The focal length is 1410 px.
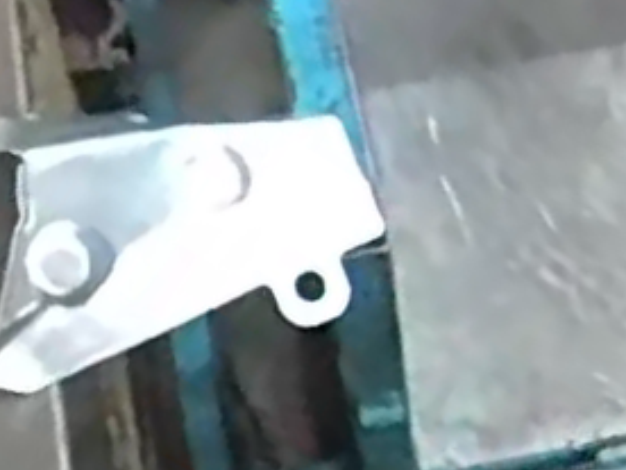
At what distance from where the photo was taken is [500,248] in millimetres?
1148

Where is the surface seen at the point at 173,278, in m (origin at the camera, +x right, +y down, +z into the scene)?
(-0.065, 0.020, 0.675)

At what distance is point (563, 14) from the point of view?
1268mm

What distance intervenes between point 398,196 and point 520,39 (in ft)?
0.65

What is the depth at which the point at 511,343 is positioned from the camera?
3.500 ft

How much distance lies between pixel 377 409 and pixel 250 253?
0.765ft

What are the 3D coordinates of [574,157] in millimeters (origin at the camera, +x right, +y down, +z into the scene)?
(220, -65, 1173)

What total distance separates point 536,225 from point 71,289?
58.0cm

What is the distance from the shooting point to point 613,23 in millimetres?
1269

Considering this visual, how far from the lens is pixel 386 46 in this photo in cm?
122.6

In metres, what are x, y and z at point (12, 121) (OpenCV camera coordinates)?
(-0.142, -0.054, 0.684)

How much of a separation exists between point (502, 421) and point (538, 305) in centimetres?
10.3

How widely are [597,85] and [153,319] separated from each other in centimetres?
63.3

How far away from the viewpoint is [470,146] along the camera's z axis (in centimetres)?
119.1

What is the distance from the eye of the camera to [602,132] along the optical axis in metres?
1.18

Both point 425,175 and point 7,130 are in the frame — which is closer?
point 7,130

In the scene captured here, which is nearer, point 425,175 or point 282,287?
point 282,287

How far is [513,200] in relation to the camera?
3.827 ft

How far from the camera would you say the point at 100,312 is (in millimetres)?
664

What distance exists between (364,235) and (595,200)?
0.49 metres
